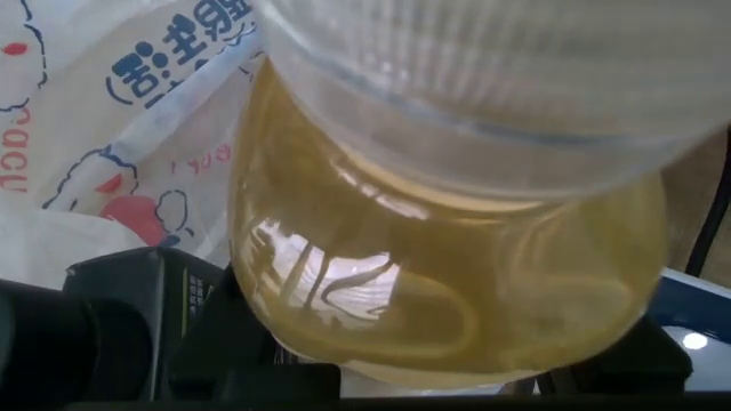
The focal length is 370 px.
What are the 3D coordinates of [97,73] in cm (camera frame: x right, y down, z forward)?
(-15.4, -7.6, 21.3)

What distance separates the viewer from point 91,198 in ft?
0.715

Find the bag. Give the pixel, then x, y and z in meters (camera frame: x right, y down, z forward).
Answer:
(126, 126), at (-0.144, -0.048, 0.222)

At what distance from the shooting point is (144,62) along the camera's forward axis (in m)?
0.223

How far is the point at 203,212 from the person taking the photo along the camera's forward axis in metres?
0.214

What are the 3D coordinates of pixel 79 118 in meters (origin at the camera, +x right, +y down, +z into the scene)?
(-0.165, -0.051, 0.213)

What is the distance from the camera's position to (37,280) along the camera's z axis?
18.7 cm

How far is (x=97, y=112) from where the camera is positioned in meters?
0.217

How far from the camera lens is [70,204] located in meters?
0.214

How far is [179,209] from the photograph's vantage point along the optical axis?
0.217 meters

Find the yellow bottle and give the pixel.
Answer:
(444, 239)

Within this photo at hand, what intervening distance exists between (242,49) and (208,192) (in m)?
0.090

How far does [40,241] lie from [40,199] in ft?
0.105

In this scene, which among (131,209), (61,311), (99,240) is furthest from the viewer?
(131,209)

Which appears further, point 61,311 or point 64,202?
point 64,202

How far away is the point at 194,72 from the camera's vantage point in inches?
8.97

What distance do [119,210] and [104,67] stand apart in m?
0.083

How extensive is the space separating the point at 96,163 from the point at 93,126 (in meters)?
0.022

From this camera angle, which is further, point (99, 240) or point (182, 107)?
point (182, 107)
